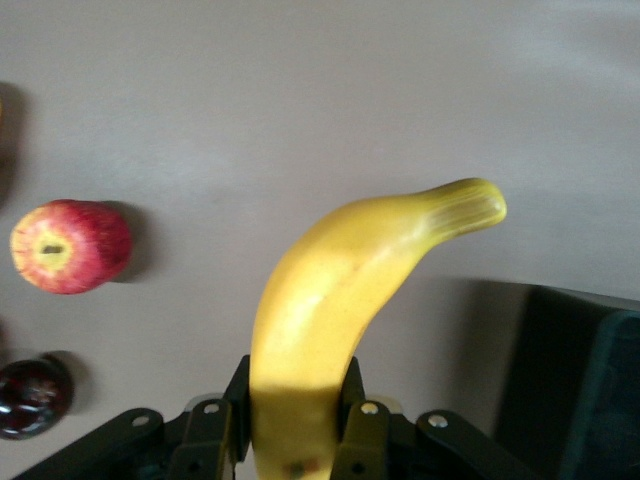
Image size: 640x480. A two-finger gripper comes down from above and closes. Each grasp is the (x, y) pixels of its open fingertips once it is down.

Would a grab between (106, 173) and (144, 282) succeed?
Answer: No

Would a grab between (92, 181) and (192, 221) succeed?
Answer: No

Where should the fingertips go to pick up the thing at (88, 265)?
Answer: [[63, 185], [100, 299]]

